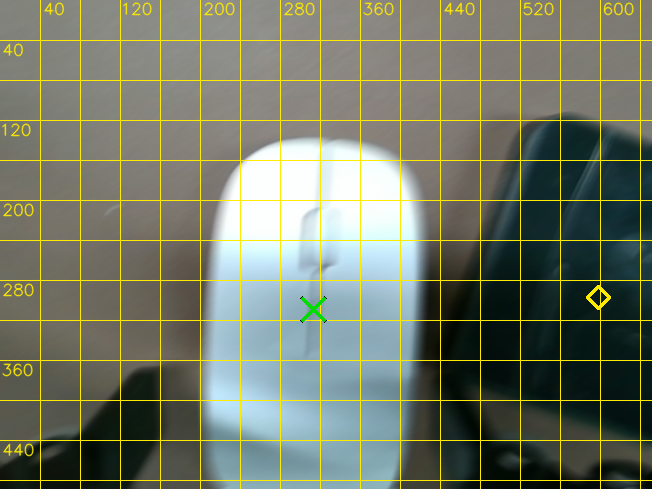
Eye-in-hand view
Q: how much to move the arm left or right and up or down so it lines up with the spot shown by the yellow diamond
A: Right by 0.088 m; up by 0.035 m.
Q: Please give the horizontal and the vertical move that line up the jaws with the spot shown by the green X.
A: Right by 0.007 m; up by 0.034 m.
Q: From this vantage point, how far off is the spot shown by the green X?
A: ~0.135 m.
